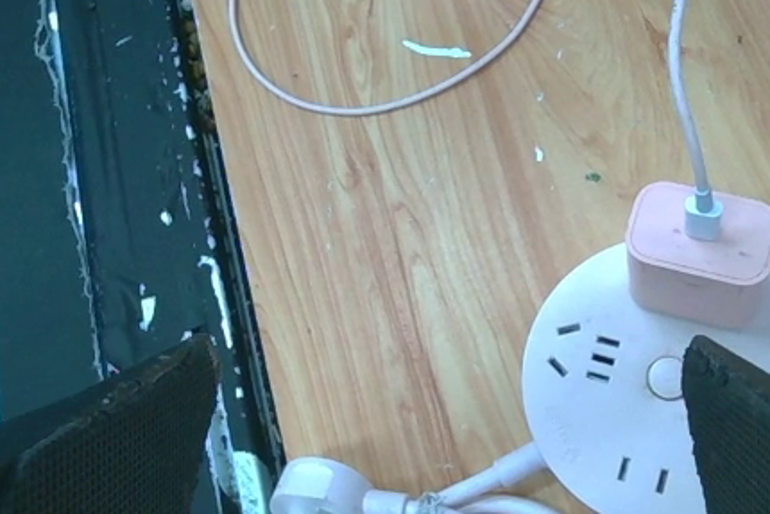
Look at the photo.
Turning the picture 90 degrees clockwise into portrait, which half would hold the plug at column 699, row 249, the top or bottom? Bottom
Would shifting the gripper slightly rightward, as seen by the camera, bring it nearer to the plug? Yes
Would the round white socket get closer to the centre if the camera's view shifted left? No
